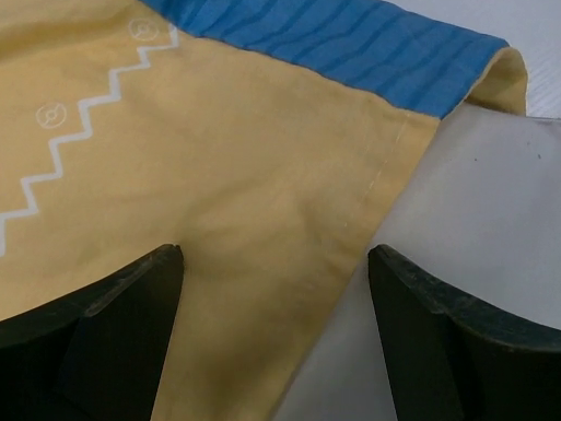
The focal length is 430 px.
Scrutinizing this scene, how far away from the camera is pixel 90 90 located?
16.1 centimetres

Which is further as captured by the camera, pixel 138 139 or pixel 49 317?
pixel 138 139

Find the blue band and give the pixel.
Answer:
(319, 32)

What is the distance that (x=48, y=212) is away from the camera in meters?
0.151

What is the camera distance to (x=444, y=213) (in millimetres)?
148

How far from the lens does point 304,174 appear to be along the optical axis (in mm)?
145

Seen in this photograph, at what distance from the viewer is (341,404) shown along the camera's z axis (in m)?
0.135

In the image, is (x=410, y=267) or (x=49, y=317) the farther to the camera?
(x=410, y=267)

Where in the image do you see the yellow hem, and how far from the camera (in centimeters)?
(188, 163), 15.1 centimeters

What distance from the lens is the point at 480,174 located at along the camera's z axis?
151 millimetres

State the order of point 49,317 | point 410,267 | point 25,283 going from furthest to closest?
point 25,283 → point 410,267 → point 49,317

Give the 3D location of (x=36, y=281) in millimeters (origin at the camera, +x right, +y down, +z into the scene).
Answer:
(-84, 24, 148)

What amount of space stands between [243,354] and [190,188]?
58 millimetres

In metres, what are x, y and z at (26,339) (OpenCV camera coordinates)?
(-0.039, 0.020, 0.067)

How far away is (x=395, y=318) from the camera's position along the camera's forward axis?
106mm

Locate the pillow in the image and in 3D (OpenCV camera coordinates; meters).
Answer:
[276,152], at (-0.001, -0.020, 0.149)

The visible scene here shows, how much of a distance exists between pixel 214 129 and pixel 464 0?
23.2 centimetres

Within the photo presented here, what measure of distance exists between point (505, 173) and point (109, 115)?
146mm

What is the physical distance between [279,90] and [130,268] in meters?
0.081

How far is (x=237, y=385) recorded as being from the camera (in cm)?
13.7
